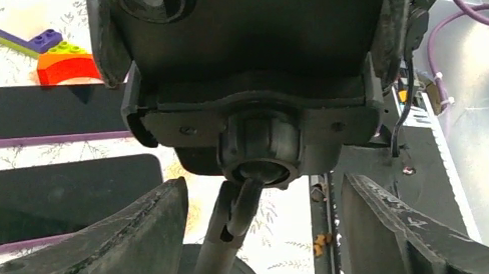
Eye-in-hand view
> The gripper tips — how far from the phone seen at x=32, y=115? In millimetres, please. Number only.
325
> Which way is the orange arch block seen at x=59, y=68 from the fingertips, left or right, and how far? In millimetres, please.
left by 209
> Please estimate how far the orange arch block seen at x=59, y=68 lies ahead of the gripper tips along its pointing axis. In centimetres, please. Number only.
24.3
